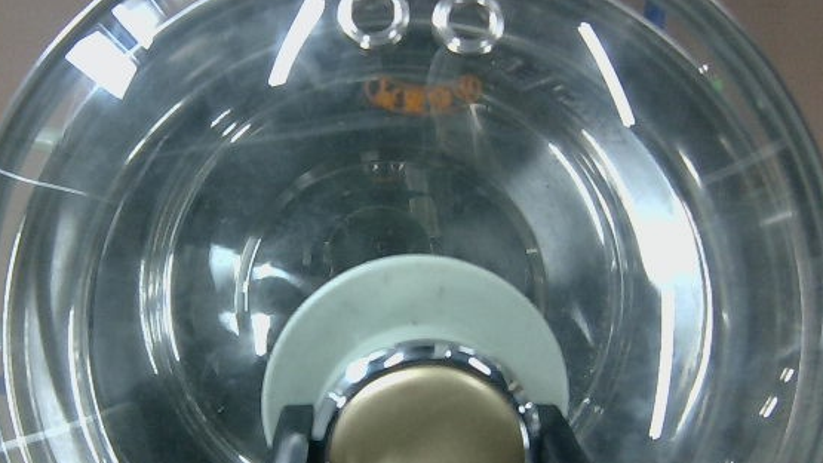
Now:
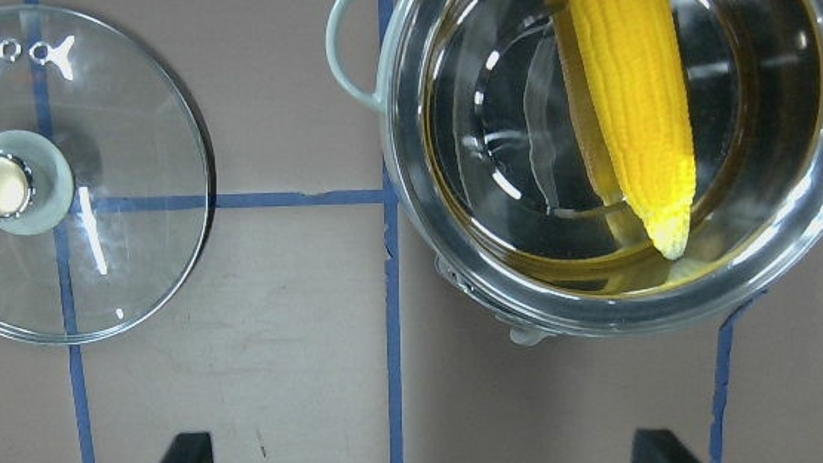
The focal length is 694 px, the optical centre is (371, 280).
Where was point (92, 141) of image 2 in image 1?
out of view
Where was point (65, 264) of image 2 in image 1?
out of view
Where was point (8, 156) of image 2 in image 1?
out of view
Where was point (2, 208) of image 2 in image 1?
out of view
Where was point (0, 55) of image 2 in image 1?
out of view
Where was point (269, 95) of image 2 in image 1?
out of view
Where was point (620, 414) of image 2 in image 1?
out of view
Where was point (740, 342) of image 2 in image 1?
out of view
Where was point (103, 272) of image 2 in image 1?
out of view
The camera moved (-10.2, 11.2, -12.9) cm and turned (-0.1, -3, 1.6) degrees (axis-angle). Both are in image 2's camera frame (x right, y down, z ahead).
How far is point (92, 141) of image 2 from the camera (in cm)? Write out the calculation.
Same point in image 1: out of view, so can't triangulate
Depth ~ 48.3 cm
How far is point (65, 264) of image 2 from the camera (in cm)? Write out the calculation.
Same point in image 1: out of view, so can't triangulate
Depth ~ 50.4 cm
